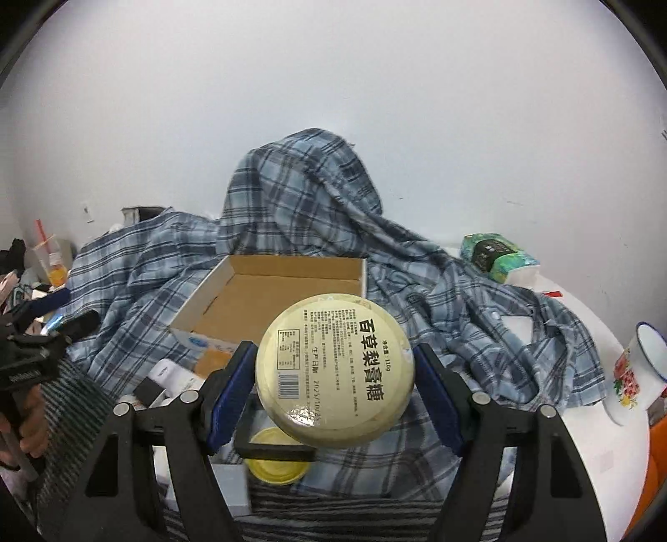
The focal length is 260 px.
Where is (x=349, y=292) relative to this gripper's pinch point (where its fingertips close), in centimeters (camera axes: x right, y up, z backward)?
(2.5, 1.5, -25.3)

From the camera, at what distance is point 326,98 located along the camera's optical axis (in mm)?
397

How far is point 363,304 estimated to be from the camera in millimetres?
113

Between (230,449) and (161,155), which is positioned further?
(161,155)

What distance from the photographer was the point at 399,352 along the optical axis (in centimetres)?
9.8

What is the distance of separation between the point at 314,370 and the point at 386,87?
483 millimetres

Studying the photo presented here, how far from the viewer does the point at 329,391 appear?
0.09 m

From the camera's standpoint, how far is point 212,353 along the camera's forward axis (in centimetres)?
27.3

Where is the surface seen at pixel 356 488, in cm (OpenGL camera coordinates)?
(2.0, -17.4, -15.9)

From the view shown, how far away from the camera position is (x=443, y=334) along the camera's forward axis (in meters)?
0.30

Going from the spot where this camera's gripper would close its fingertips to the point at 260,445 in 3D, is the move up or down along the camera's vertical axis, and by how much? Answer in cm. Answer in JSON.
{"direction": "down", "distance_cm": 10.0}

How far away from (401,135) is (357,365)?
45.6cm

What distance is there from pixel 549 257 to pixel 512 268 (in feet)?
0.97

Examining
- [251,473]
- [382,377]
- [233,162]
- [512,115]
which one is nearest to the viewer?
[382,377]

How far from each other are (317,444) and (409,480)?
150 millimetres

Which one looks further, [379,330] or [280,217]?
[280,217]

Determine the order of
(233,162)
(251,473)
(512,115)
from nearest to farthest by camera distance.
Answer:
(251,473) < (512,115) < (233,162)

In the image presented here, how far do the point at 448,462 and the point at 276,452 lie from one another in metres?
0.15

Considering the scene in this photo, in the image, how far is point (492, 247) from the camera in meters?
0.38

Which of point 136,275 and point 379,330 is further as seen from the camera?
point 136,275

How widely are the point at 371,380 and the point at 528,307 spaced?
35.6cm

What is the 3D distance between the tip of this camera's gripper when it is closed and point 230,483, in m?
0.14

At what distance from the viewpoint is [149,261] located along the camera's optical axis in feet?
1.38

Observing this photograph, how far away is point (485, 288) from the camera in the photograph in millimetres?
338

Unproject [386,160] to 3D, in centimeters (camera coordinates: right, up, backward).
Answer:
(10.3, 22.7, -44.9)

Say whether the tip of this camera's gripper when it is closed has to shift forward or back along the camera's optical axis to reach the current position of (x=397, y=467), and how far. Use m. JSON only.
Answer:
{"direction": "forward", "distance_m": 0.030}

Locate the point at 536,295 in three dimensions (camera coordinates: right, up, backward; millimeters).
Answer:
(303, -25, -292)
